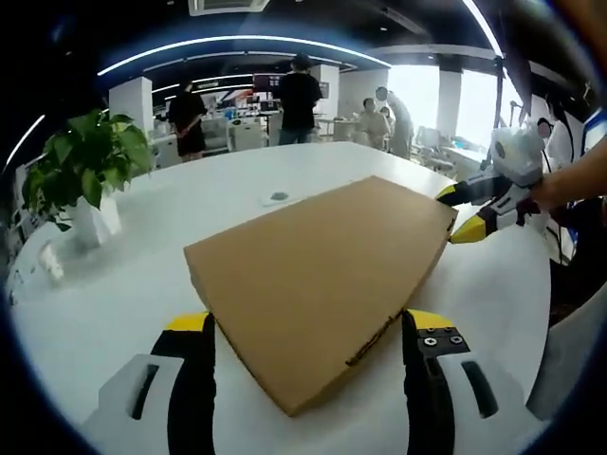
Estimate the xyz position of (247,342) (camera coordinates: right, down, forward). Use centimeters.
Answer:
(-3.3, 6.1, 8.7)

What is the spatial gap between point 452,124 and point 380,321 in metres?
5.11

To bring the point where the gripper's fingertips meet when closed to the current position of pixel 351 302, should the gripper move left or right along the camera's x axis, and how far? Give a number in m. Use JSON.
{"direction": "right", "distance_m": 0.027}

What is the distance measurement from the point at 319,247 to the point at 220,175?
0.55 metres

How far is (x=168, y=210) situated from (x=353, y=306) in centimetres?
47.3

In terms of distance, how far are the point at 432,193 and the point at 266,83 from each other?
3.16m

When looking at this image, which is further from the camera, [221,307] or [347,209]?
[347,209]

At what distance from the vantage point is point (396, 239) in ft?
0.54

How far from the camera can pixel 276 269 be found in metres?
0.13

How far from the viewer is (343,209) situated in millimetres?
205

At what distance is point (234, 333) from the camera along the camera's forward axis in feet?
0.30

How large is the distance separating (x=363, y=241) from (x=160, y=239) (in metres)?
0.36

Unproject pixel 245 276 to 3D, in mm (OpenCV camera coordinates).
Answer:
(-43, 34, 125)

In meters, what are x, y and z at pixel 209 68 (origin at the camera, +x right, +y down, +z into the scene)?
(-2.793, -4.339, 3.707)

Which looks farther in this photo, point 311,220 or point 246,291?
point 311,220

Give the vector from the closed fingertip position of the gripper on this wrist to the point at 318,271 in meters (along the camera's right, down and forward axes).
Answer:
(0.008, -0.019, 0.009)

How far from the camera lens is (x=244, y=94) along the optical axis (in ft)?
16.56

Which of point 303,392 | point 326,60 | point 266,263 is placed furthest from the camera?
point 326,60

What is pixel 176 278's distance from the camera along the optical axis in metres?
0.23

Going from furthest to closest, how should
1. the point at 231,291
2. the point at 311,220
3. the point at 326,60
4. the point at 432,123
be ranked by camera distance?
the point at 326,60
the point at 432,123
the point at 311,220
the point at 231,291

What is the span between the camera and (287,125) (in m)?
1.87

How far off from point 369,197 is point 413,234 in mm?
79

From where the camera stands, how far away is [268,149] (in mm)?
901

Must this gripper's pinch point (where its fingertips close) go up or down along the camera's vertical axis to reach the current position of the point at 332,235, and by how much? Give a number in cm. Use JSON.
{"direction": "up", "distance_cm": 4.2}

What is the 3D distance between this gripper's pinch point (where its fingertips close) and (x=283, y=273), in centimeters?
2.5

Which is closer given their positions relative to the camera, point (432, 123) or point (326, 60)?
point (432, 123)

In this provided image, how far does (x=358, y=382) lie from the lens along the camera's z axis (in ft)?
0.45
